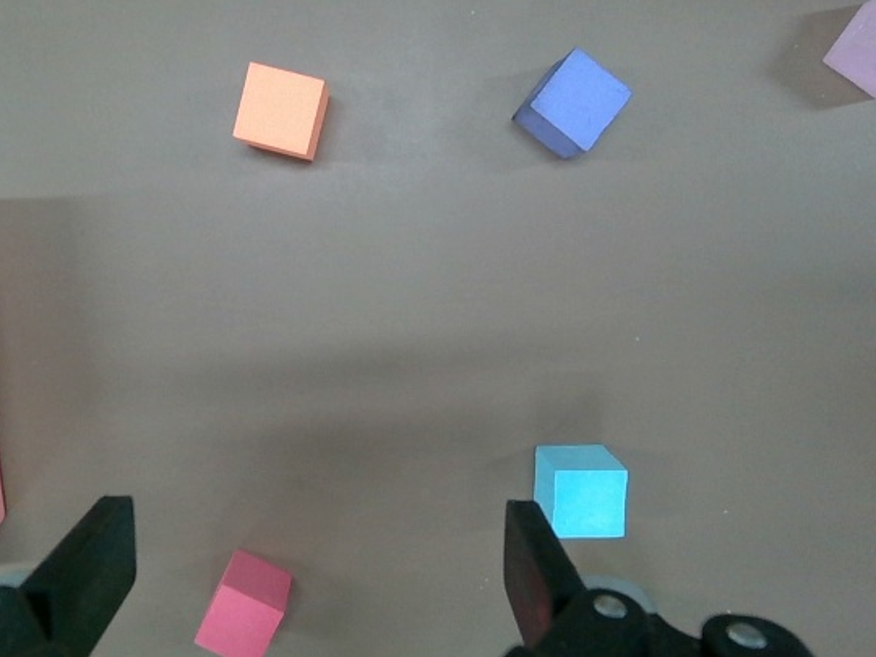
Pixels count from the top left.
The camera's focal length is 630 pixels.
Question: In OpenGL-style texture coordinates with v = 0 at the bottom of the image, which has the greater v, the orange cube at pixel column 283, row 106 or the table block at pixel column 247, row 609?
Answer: The orange cube

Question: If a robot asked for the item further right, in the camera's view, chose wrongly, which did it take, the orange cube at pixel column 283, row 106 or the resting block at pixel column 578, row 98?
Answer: The orange cube

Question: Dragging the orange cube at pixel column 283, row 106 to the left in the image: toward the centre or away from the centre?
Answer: Away from the centre

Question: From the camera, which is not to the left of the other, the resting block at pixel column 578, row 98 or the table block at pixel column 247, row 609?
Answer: The resting block

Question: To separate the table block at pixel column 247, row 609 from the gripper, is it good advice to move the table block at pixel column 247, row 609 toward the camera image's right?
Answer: No

